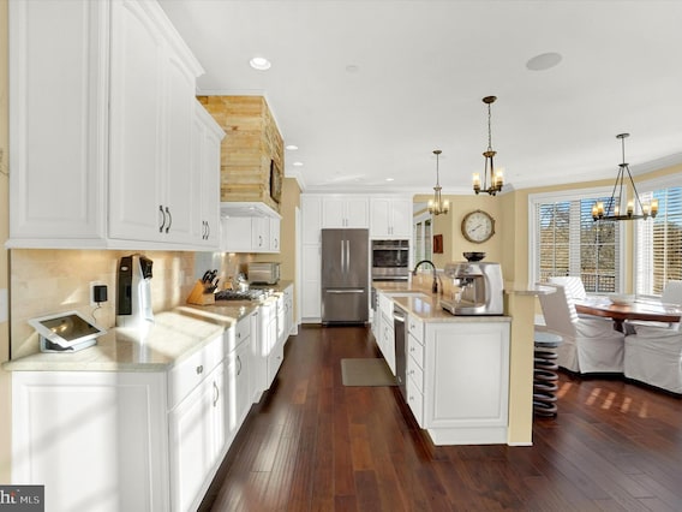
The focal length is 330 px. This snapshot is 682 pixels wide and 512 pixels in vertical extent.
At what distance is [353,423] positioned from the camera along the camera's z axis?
8.40ft

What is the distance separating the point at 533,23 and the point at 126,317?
2.97 m

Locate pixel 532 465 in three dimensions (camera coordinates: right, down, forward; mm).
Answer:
(1214, 1327, 2058)

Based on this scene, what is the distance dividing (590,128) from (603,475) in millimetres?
3375

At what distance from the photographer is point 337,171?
5384 millimetres

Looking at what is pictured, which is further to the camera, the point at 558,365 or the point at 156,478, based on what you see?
the point at 558,365

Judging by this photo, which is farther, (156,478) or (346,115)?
(346,115)

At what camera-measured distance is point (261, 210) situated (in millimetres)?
3153

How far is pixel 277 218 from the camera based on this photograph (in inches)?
153

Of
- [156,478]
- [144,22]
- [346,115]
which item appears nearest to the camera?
[156,478]

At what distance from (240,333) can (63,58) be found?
5.59 feet

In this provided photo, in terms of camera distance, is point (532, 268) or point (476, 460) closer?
point (476, 460)

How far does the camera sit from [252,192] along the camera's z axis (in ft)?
9.67

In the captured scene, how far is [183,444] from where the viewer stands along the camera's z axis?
140 cm

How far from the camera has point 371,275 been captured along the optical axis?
246 inches

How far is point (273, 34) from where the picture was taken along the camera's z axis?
81.7 inches

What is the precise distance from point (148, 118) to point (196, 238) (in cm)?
81

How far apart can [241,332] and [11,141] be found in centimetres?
155

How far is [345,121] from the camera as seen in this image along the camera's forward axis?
3439mm

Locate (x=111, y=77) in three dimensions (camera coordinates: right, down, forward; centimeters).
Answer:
(-92, -71, 133)

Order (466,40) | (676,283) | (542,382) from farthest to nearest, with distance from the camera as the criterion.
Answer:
1. (676,283)
2. (542,382)
3. (466,40)

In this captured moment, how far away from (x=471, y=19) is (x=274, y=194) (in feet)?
7.36

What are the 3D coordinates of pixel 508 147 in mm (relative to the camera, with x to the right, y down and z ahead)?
(2174, -1409, 4218)
